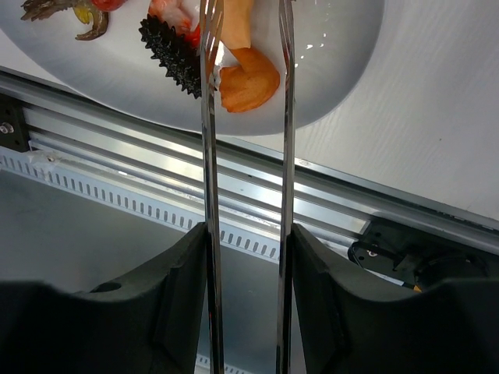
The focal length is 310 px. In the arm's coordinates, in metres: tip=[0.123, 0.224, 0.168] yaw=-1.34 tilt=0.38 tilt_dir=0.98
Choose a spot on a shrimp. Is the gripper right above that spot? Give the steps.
Shrimp: at (168, 11)
Spot straight below the gripper: (296, 117)
Gap right in the picture: about -0.101 m
Gap up in the picture: about 0.084 m
Picture right, in the arm's axes = (cos(yaw), sin(yaw)) = (cos(-1.34), sin(-1.34)) = (0.229, -0.973)
Picture up, in the arm's axes = (-sin(yaw), cos(yaw)) = (0.973, 0.229)
Move = gap right * picture right + gap up * picture up = -0.101 * (0.229, -0.973) + 0.084 * (0.973, 0.229) = (0.059, 0.118) m
New position = tip + move = (0.123, 0.224) + (0.059, 0.118) = (0.182, 0.342) m
Distance to move = sqrt(0.059^2 + 0.118^2) = 0.132 m
Lined up (within 0.02 m)? 0.132 >= 0.02, so no
